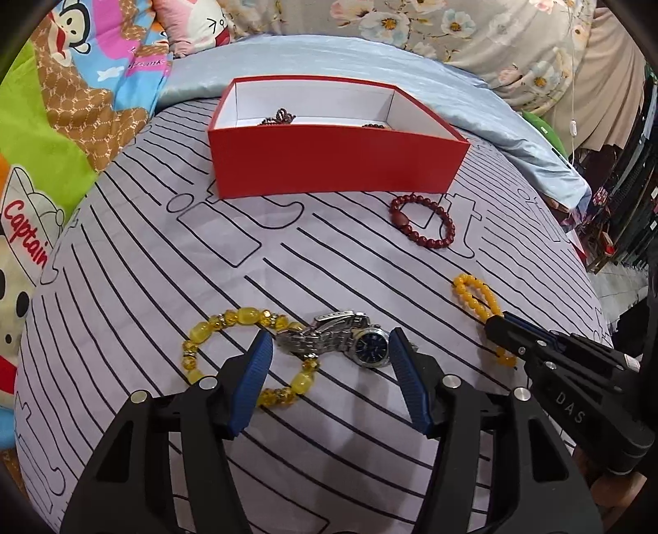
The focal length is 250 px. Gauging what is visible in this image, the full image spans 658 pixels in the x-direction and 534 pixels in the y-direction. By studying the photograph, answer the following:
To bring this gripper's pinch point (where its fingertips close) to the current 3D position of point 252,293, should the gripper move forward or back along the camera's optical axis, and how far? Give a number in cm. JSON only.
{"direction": "forward", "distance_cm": 2.3}

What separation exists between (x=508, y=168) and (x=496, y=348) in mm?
361

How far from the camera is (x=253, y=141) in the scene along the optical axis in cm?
15.8

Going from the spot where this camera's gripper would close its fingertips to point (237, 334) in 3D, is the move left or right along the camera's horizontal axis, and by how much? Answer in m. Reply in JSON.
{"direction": "left", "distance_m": 0.053}

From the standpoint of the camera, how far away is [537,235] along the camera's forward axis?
0.777ft

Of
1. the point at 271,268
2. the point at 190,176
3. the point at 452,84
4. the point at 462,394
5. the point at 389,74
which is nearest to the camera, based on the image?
the point at 462,394

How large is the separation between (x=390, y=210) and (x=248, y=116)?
23.8cm

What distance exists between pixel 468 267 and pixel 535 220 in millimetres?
188

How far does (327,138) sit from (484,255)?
0.170 metres

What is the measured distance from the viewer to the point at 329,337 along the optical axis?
13.5 centimetres

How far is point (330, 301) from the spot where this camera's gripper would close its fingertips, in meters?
0.031

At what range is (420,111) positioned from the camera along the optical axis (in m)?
0.254

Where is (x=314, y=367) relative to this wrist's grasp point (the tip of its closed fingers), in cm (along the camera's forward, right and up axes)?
(0.0, -0.8, -2.0)

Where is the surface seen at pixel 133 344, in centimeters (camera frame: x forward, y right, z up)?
(11.8, -12.3, -4.9)

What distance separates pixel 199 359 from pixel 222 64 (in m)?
0.604

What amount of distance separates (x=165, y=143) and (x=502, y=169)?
0.495 m

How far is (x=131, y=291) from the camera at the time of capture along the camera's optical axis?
0.136 meters

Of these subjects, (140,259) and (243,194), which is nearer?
(140,259)

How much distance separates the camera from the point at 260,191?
0.197 meters

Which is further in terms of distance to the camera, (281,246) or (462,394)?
(281,246)

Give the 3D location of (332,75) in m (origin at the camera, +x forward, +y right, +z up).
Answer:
(0.376, 0.006, 0.358)

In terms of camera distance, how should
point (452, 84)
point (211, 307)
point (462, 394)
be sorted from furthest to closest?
1. point (452, 84)
2. point (211, 307)
3. point (462, 394)

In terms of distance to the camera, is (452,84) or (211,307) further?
(452,84)

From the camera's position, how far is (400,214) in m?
0.205

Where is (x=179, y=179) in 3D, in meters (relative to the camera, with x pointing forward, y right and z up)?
(0.204, -0.145, 0.084)

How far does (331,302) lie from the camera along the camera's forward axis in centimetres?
15.8

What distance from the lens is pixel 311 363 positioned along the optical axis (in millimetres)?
130
